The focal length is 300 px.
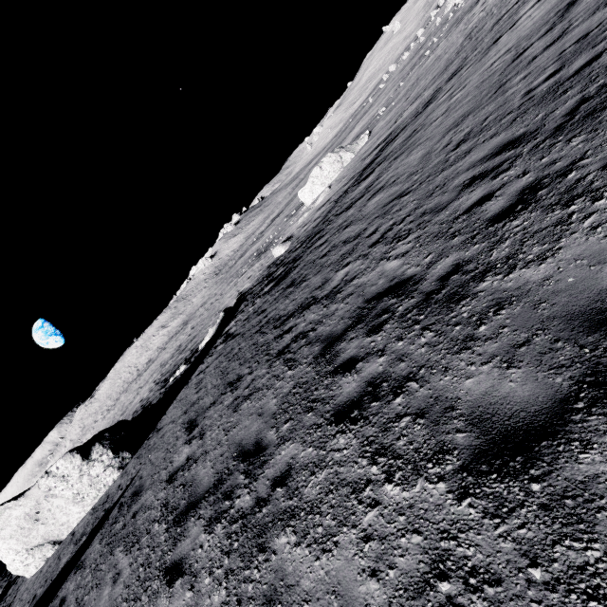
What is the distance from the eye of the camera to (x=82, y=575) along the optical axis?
7.33 meters

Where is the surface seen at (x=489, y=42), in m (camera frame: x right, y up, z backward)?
(9.90, 13.88, -16.12)

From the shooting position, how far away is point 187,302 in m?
78.2

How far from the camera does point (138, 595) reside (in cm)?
492

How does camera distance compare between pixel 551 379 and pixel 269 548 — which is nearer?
pixel 551 379

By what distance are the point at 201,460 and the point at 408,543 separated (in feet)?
18.8

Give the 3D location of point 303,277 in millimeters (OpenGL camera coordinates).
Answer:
(20, 1102, -12828)

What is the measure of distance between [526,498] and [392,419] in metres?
1.55

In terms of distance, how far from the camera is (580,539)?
6.05 feet

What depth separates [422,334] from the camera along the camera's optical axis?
4391mm

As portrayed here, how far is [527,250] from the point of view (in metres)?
4.01

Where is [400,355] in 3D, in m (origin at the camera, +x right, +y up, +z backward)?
(1.41, -0.75, -4.41)

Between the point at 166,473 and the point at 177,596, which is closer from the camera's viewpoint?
the point at 177,596

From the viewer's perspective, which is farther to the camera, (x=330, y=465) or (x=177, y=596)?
(x=177, y=596)

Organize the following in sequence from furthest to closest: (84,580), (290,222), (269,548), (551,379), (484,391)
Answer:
(290,222), (84,580), (269,548), (484,391), (551,379)

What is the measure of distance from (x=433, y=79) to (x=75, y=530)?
33028 mm

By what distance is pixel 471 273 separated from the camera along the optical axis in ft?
15.0

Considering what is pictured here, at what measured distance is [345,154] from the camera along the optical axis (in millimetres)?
30625

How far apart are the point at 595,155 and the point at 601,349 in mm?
3514

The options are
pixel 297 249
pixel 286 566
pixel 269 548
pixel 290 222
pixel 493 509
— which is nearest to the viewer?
pixel 493 509

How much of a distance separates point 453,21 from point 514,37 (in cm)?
3340

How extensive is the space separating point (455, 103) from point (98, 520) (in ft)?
68.6

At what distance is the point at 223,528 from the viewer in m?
4.54
